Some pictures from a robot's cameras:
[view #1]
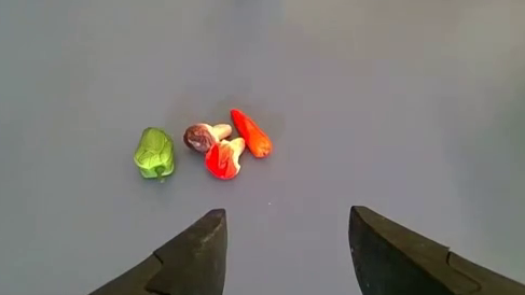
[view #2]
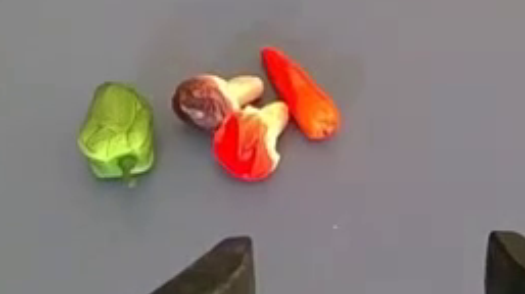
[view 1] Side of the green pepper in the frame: left.
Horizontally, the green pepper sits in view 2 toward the left.
